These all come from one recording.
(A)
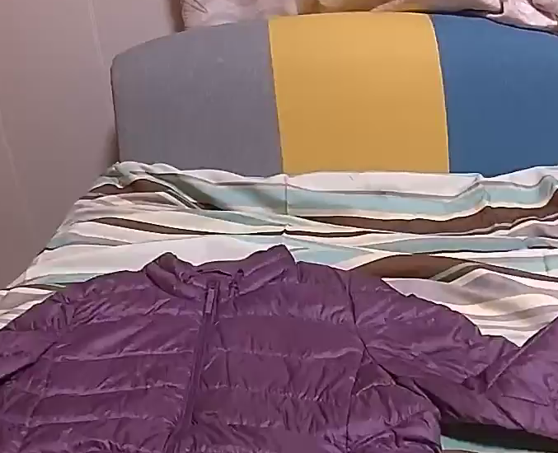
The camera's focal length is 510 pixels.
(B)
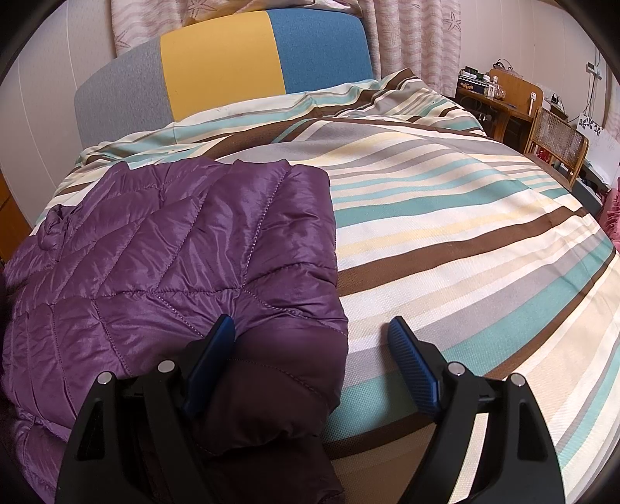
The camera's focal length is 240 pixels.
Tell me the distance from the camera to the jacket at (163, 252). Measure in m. 0.128
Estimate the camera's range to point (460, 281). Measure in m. 0.127
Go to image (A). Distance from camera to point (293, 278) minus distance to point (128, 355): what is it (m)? 0.092
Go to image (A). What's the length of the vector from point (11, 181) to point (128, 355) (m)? 1.341
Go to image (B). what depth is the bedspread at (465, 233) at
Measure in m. 0.153
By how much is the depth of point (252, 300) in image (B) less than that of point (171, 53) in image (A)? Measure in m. 1.030
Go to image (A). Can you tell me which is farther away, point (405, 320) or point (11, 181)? point (11, 181)
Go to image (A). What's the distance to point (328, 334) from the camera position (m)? 0.507
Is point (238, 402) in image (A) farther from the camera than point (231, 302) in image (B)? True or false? true
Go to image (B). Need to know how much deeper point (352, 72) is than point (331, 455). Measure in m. 0.612
